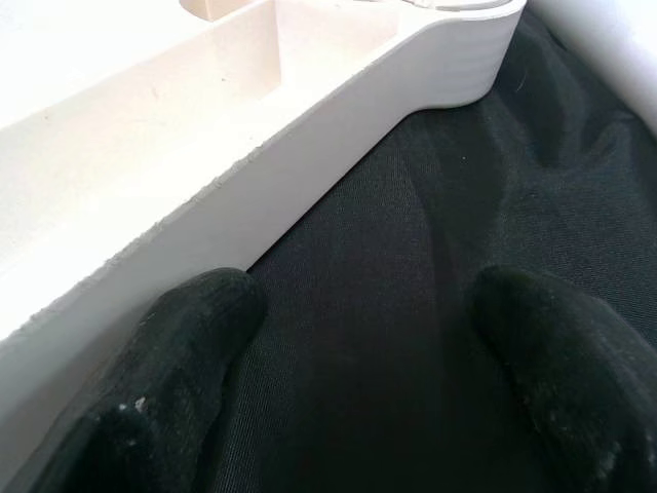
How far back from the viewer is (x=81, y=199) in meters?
0.12

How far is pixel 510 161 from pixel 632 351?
3.53 inches

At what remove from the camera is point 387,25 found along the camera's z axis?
13.1 cm

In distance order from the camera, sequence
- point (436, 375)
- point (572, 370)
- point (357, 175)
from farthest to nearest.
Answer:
point (357, 175), point (436, 375), point (572, 370)

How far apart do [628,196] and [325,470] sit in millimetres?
113

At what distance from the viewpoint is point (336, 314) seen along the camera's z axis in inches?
4.01

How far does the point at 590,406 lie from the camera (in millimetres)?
61

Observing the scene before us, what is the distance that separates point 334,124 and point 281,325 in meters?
0.05

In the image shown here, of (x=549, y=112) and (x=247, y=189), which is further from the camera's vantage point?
(x=549, y=112)

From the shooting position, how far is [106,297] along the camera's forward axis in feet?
0.24

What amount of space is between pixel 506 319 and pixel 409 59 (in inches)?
3.22

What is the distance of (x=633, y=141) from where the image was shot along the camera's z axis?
0.14m

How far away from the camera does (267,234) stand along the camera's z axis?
11.0cm

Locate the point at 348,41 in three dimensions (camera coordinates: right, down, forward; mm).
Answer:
(7, -68, 142)

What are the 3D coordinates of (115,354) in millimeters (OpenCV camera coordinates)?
(-33, 18, 64)

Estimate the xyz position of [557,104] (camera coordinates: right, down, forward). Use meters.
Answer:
(0.084, -0.050, 0.151)

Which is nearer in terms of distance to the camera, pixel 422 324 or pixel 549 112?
pixel 422 324

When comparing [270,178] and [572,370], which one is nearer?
[572,370]

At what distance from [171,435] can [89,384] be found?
1.4 cm

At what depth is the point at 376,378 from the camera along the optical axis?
93 mm

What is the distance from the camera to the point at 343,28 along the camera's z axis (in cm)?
14.0

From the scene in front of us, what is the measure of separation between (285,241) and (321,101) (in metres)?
0.04

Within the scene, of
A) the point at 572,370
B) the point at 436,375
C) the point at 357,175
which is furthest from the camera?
the point at 357,175
